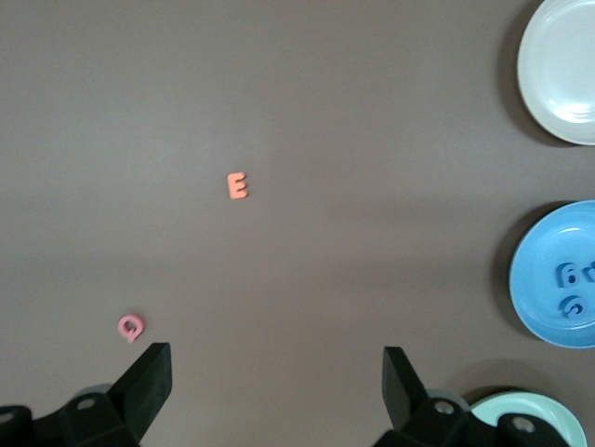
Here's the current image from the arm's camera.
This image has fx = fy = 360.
- camera-to-stray pink letter @ 130,327 distance (centimeters): 49.8
- the spot at pixel 82,170 camera range (centimeters): 46.9
- d(the stray pink letter @ 130,327, the spot at pixel 318,51) (centimeters): 44.5
- the spot at pixel 124,138 depth (centimeters): 46.4
